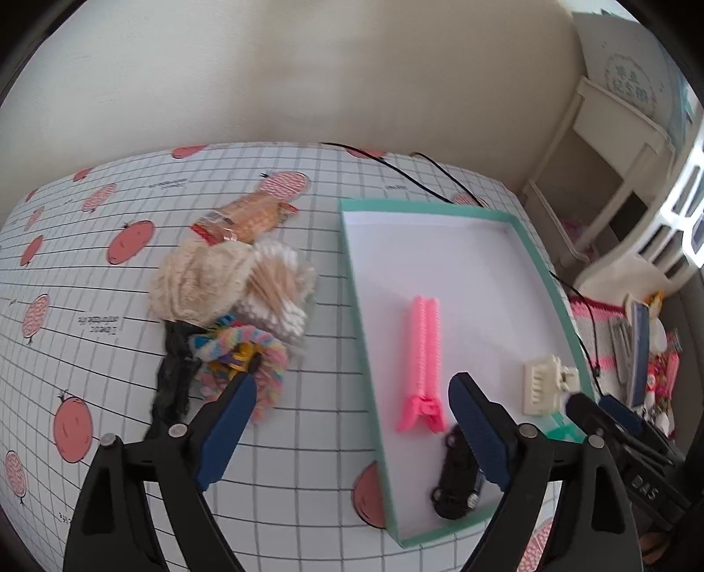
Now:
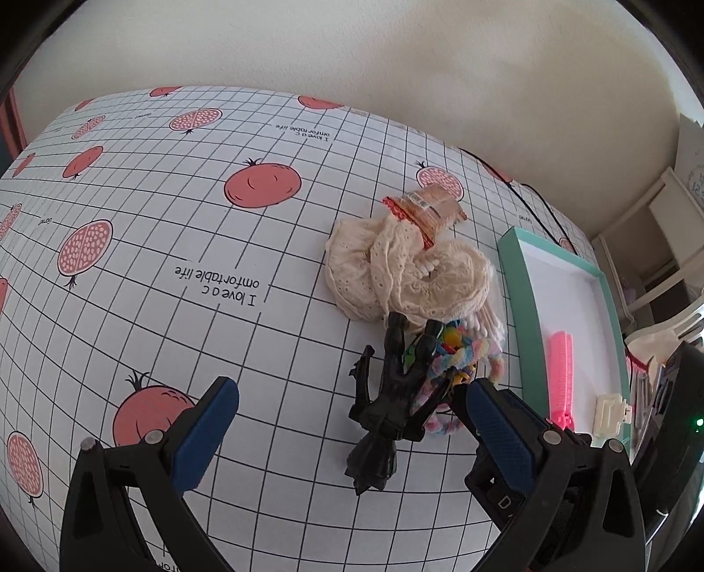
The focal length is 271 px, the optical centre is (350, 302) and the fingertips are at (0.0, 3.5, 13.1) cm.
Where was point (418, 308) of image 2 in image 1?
[194, 313]
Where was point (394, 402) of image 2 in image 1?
[165, 392]
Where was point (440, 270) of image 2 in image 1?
[201, 276]
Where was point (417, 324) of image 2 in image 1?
[201, 327]
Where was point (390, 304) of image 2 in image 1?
[172, 315]
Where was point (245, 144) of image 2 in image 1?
[125, 211]
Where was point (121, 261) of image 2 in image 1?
[53, 321]
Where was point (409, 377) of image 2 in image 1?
[172, 371]
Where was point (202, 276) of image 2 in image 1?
[91, 320]
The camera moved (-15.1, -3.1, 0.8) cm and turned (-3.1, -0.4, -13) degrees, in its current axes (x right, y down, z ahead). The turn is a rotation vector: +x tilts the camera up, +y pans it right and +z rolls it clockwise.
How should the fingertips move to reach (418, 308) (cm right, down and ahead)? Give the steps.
Match in image 1: (194, 313)
Lens distortion: too large to triangulate
Depth by eye ≈ 15.9 cm
Right of the camera = (x − centre x) × depth ÷ focal length = (418 − 350) × 15.9 ÷ 271 = 4.0 cm
Down from the camera = (y − centre y) × depth ÷ focal length = (308 − 302) × 15.9 ÷ 271 = 0.4 cm
Offset = (right, down, depth) − fingertips = (4.0, 0.4, 15.9) − (0.0, 3.5, 13.1) = (4.0, -3.1, 2.8) cm
Would closing now pinch that exact spot? no
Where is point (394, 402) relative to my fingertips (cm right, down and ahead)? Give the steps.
Match in image 1: (165, 392)
Lens distortion: too large to triangulate
Depth by eye ≈ 13.3 cm
Right of the camera ≈ 2.3 cm
Down from the camera ≈ 5.2 cm
Offset = (right, down, depth) − fingertips = (2.3, 5.2, 13.3) − (0.0, 3.5, 13.1) = (2.3, 1.7, 0.2) cm
Would closing now pinch that exact spot? maybe
